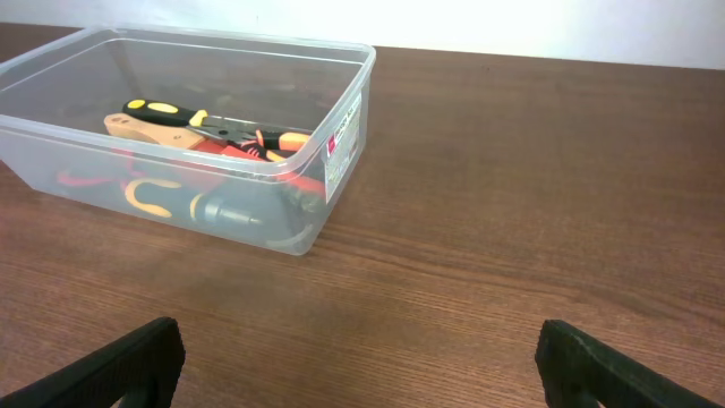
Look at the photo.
The alignment correction needed for the container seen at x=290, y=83 in the gripper frame is 2.9in to the left and 1.0in up.
The yellow-and-black handle seen at x=156, y=112 sits 16.1in from the gripper's fingertips.
